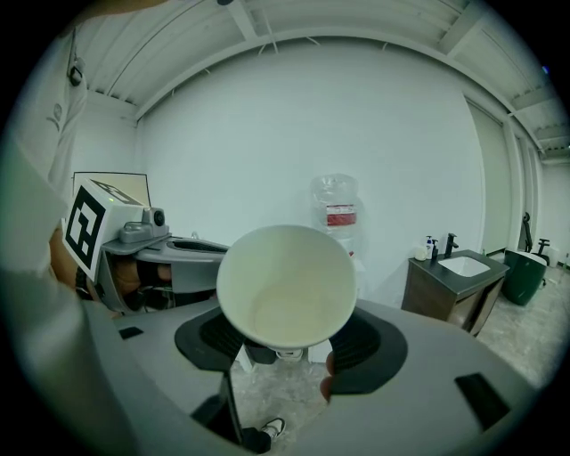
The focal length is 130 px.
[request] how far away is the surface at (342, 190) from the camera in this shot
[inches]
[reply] about 24 inches
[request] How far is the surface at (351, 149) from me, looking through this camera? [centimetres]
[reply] about 74 centimetres
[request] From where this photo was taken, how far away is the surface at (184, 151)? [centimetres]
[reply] about 91 centimetres
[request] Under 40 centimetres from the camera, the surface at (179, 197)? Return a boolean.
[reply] false
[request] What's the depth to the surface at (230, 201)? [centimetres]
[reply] about 91 centimetres
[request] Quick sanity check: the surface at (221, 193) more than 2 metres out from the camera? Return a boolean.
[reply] false
